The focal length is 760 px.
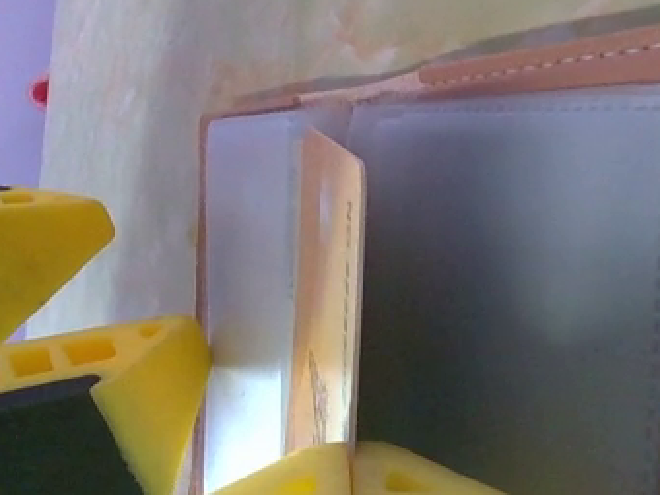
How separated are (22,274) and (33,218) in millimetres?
20

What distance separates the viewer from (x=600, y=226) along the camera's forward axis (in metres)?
0.086

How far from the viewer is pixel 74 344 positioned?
0.164 meters

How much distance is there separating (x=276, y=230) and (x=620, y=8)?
0.282ft

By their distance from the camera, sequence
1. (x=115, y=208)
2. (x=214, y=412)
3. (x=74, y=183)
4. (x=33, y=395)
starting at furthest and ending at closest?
(x=74, y=183), (x=115, y=208), (x=214, y=412), (x=33, y=395)

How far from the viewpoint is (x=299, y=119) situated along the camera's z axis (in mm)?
146

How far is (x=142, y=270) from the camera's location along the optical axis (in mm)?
282

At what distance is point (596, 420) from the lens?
0.085 metres

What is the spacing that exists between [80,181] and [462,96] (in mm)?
344

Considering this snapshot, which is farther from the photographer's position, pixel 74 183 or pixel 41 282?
pixel 74 183

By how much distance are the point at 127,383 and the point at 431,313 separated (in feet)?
0.235

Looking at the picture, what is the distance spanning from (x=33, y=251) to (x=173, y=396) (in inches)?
4.39

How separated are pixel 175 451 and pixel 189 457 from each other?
50mm

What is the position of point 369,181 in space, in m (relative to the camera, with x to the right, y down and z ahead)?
(0.007, -0.011, 0.130)

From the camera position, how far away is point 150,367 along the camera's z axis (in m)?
0.163

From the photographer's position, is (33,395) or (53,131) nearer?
(33,395)

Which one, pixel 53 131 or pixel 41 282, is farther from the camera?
pixel 53 131

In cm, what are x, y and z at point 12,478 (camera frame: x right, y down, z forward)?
(-6.0, 4.3, 14.6)

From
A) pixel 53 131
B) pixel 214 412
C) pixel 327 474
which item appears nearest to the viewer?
pixel 327 474

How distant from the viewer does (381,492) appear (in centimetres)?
8.0

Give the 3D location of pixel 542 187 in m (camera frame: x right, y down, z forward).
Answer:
(0.027, -0.008, 0.094)

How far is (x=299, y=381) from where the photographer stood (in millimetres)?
139

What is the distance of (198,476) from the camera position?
0.206m
